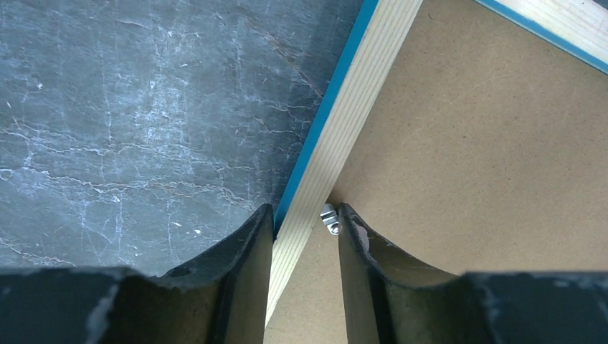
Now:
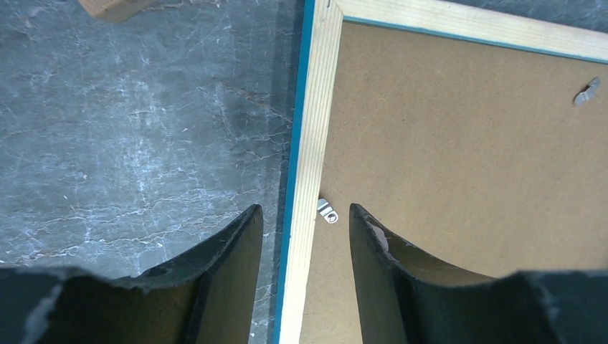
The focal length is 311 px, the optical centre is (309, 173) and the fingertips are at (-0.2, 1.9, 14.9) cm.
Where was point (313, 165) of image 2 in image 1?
[333, 158]
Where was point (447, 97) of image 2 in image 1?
[528, 126]
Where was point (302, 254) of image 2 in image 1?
[285, 263]
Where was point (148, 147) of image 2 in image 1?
[131, 73]
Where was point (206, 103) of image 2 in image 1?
[220, 39]
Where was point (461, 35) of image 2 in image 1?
[581, 49]
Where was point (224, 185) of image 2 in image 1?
[214, 150]
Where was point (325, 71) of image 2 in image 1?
[388, 39]
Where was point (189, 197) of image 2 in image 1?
[167, 152]
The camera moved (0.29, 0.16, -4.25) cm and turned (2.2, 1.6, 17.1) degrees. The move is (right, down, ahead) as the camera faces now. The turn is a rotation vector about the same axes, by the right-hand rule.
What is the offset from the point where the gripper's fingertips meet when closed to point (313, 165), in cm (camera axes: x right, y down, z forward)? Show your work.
Same point in image 1: (333, 158)
Lens distortion: small
Without the rotation = (333, 158) rotated by (-2.2, -1.6, -17.1) degrees = (321, 165)
Disparity in x = 321 - 313 = 8 px, too small to triangulate
Estimated depth: about 18.0 cm
Right of the camera = (x - centre x) * depth / focal length = (313 - 309) * 18.0 / 311 = 0.2 cm
Down from the camera = (y - centre y) * depth / focal length = (165 - 173) * 18.0 / 311 = -0.5 cm
From the fingertips = (right, down, depth) - fingertips = (0.2, -0.5, 18.0) - (-0.2, 1.9, 14.9) = (0.4, -2.4, 3.1) cm
Between the fingers? no
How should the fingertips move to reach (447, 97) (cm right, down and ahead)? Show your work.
Same point in image 1: (528, 126)
Lens distortion: small
Without the rotation = (528, 126) rotated by (-2.2, -1.6, -17.1) degrees = (493, 79)
Disparity in x = 493 - 447 = 46 px
Pixels from centre = 493 - 309 = 184 px
Depth = (focal length * move right - pixels from centre * move ahead) / disparity = (311 * 0.29 - 184 * (-4.25)) / 46 = (90.19 - (-782)) / 46 = 872.19 / 46 = 19.0 cm
Right of the camera = (x - centre x) * depth / focal length = (447 - 309) * 19.0 / 311 = 8.4 cm
Down from the camera = (y - centre y) * depth / focal length = (97 - 173) * 19.0 / 311 = -4.6 cm
From the fingertips = (right, down, depth) - fingertips = (8.4, -4.6, 19.0) - (-0.2, 1.9, 14.9) = (8.6, -6.5, 4.1) cm
Between the fingers? no
